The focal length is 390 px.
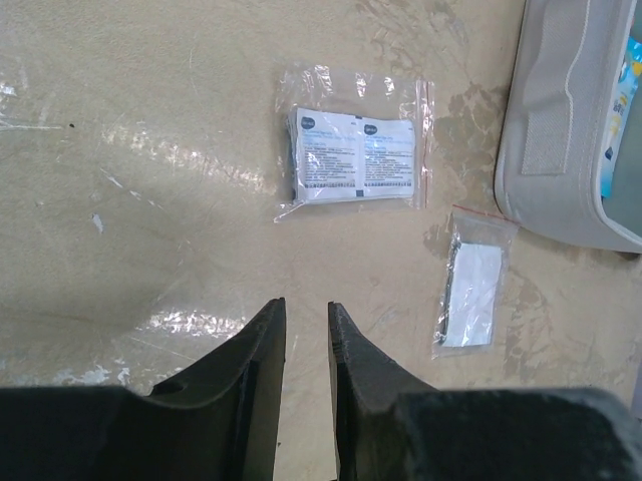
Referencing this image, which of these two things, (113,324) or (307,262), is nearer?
(113,324)

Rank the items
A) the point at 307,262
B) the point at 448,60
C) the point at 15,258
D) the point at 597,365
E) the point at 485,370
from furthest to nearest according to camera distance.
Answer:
the point at 597,365 → the point at 485,370 → the point at 448,60 → the point at 307,262 → the point at 15,258

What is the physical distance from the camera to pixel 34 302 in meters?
0.16

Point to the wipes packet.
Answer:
[357, 150]

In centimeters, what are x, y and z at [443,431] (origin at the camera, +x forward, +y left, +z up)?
(3.1, -0.9, -1.5)

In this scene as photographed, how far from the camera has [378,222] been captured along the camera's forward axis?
26.9cm

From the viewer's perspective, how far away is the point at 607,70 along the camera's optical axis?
27.6 cm

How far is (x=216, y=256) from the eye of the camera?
0.672 feet

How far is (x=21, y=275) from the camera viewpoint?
0.16 meters

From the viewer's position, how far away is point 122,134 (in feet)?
0.57

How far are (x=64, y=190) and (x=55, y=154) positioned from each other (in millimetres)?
15

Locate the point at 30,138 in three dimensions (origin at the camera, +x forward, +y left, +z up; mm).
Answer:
(155, 119, 42)

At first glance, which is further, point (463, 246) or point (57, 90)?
point (463, 246)

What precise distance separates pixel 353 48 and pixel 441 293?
0.19m

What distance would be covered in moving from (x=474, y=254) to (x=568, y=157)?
0.329ft

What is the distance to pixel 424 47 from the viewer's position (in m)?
0.28

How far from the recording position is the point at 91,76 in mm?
165

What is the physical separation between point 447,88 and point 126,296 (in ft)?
0.85
